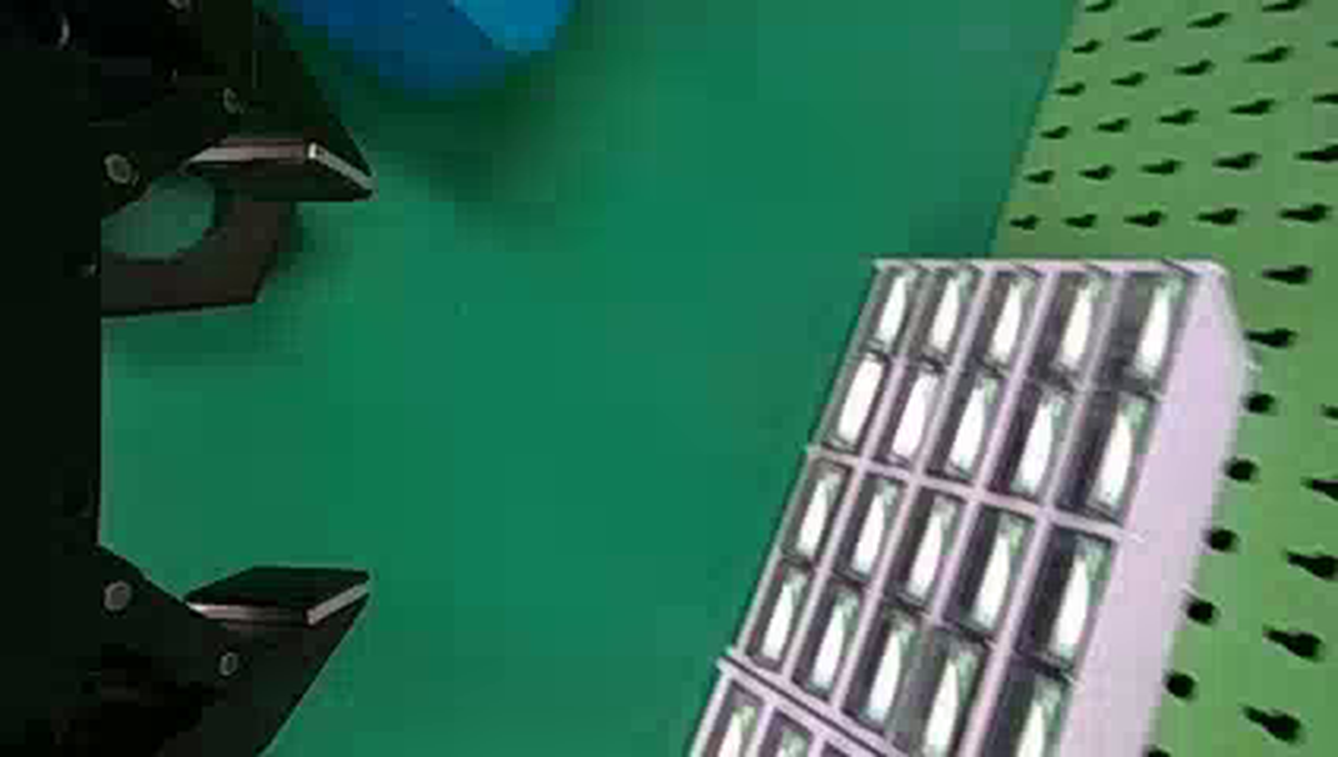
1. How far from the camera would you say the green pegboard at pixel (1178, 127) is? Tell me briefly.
Its depth is about 0.571 meters.
